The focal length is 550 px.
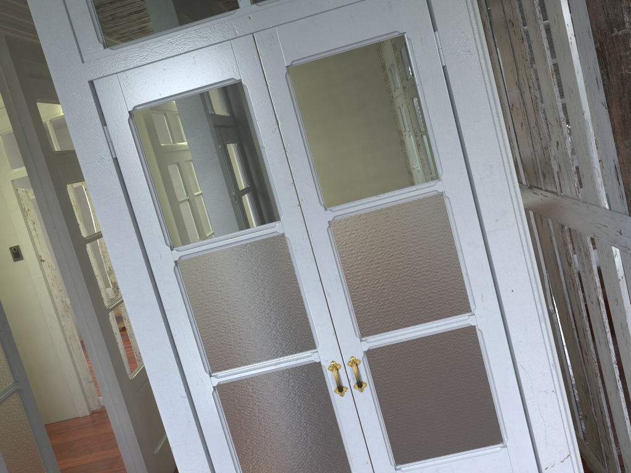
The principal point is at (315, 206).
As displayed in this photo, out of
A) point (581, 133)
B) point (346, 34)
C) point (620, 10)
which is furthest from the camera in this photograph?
point (581, 133)

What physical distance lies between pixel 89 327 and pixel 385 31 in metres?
2.38

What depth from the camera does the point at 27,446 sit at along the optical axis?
2.28 metres

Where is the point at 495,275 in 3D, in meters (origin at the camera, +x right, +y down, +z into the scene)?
(0.55, 0.21, 1.67)

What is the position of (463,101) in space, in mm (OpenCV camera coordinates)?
(431, -306, 1593)

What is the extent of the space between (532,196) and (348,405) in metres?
1.23

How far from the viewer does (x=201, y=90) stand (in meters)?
1.65

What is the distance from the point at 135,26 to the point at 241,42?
1.09 ft

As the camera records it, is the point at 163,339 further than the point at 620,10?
Yes

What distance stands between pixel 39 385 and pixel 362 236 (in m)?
4.42

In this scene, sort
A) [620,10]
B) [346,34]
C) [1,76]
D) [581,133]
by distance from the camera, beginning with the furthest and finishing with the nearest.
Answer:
[1,76], [581,133], [346,34], [620,10]

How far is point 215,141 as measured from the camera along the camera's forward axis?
168cm

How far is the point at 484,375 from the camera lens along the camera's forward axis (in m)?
1.73

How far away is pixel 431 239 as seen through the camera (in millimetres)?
1680

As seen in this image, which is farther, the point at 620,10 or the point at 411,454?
the point at 411,454

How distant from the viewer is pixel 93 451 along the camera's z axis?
163 inches

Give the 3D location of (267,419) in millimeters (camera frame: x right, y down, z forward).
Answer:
(-159, 703, 1793)

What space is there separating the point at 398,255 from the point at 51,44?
1.23m

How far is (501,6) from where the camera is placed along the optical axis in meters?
2.14

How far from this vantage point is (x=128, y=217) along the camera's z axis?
170cm

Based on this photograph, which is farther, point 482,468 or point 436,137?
point 482,468

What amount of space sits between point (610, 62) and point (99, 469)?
402cm

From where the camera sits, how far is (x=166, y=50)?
162 cm
